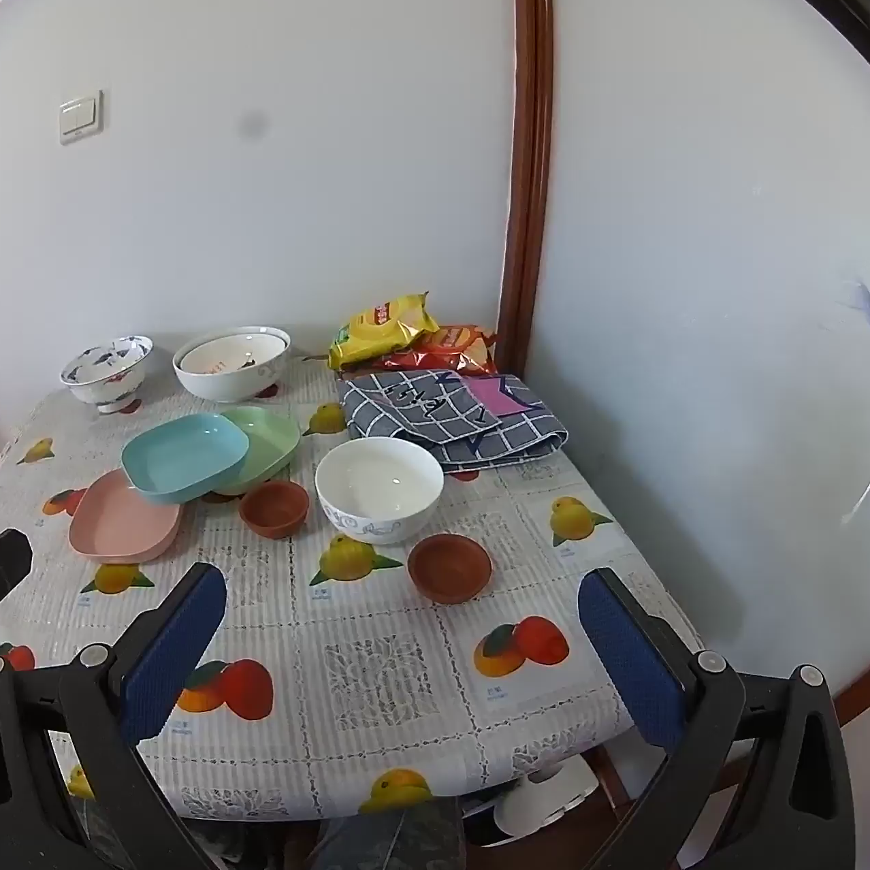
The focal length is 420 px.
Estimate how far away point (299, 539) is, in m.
0.406
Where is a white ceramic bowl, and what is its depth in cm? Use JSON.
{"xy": [380, 487], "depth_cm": 43.7}
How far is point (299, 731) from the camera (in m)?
0.251
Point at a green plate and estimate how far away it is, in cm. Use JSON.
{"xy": [274, 435], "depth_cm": 53.4}
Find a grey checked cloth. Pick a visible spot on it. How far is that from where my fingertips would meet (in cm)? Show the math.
Where the fingertips would meet: at (405, 564), depth ≈ 12.9 cm
Grey checked cloth: at (478, 423), depth ≈ 53.2 cm
Forward = object depth - fingertip depth = 53.2 - 12.9 = 40.3 cm
Right of the fingertips ≈ 9.7 cm
Down from the fingertips ≈ -7.0 cm
Total distance = sqrt(forward^2 + right^2 + down^2) = sqrt(40.3^2 + 9.7^2 + (-7.0)^2) = 42.0 cm
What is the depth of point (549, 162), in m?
0.600
